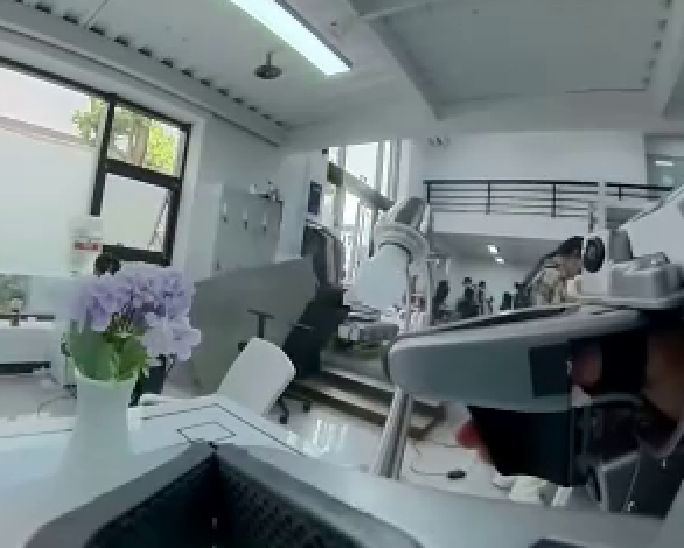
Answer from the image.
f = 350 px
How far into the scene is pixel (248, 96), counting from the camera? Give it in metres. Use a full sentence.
Pixel (248, 96) is at a depth of 3.32 m.
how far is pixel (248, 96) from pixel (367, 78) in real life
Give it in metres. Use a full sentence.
The segment joining pixel (367, 78) and pixel (248, 96) has a length of 1.22 m.
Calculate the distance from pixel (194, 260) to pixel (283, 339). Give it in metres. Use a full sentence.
From pixel (194, 260) to pixel (283, 339) it is 1.13 m.
